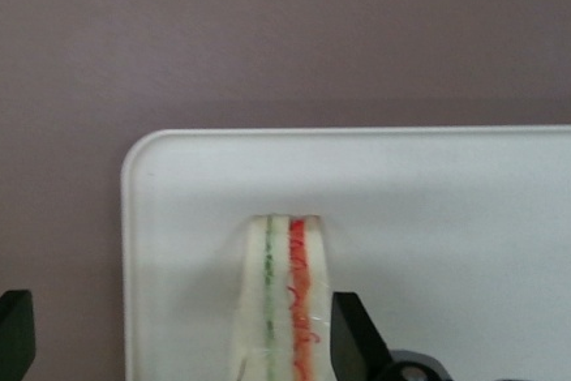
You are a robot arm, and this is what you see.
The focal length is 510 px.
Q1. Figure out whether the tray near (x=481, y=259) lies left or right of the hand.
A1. right

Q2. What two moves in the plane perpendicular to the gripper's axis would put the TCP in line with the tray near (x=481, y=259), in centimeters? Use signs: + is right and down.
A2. 19.3, 6.4

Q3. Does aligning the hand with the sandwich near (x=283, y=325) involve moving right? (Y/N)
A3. Y.

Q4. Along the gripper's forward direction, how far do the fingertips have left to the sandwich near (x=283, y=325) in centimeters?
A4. 12.6

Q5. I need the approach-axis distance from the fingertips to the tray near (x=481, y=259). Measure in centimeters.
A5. 17.9

